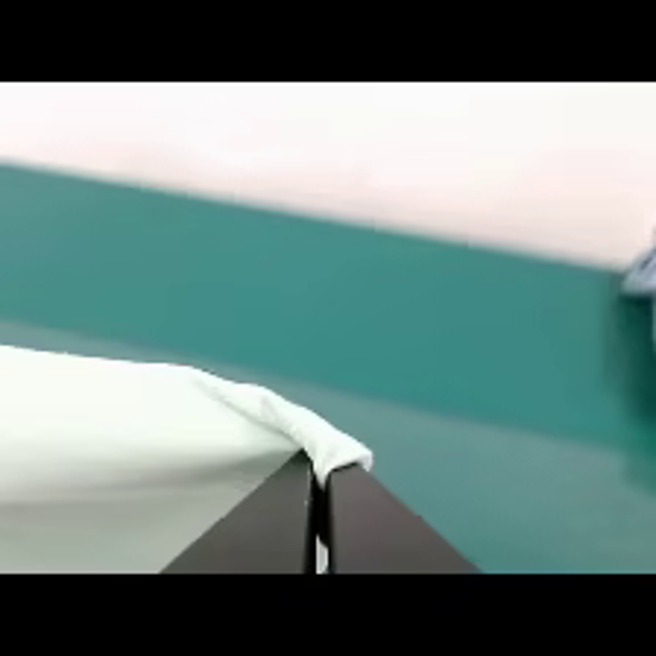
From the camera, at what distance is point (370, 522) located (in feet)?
0.401

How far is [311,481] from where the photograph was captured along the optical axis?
0.146m

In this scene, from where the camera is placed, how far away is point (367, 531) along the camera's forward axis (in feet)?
0.391

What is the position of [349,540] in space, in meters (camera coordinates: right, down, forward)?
(0.012, 0.032, 0.121)

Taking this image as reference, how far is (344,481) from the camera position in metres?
0.145

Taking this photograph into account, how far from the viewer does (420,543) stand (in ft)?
0.372

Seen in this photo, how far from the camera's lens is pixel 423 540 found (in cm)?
11.5

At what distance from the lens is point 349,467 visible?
0.508 feet

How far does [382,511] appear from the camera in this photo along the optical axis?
0.128 m

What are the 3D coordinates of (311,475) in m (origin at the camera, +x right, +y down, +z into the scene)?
(0.006, 0.025, 0.149)

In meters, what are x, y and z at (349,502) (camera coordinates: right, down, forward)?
(0.013, 0.028, 0.135)

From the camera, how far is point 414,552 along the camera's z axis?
11.0 cm
